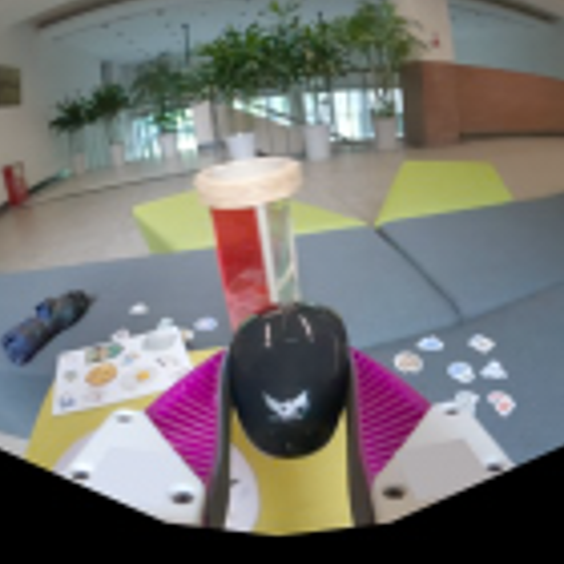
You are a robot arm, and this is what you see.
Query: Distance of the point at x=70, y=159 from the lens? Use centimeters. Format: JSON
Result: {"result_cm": 562.2}
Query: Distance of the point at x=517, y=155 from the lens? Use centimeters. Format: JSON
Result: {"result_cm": 346.9}
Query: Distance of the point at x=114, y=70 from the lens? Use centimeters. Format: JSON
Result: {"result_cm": 562.5}
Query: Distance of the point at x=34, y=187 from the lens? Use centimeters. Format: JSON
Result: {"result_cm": 468.5}
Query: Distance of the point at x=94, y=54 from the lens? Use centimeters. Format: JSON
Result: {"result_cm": 542.7}
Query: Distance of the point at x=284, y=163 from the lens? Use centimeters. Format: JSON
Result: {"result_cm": 32.6}
